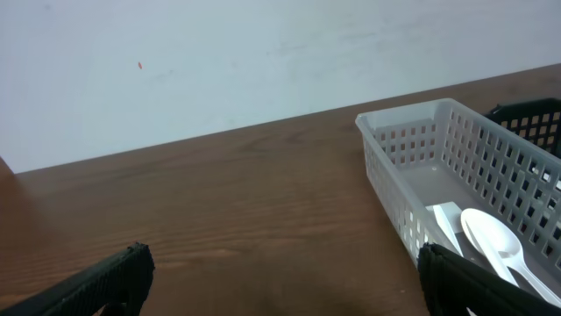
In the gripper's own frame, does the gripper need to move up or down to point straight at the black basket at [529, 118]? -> It's down.
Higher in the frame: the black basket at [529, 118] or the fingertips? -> In the frame, the black basket at [529, 118] appears higher than the fingertips.
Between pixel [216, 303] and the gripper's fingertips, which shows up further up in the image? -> The gripper's fingertips are further up in the image.
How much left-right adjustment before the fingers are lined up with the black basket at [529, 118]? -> Something like 29.5 cm right.
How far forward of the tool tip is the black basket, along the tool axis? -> 25.4 cm.
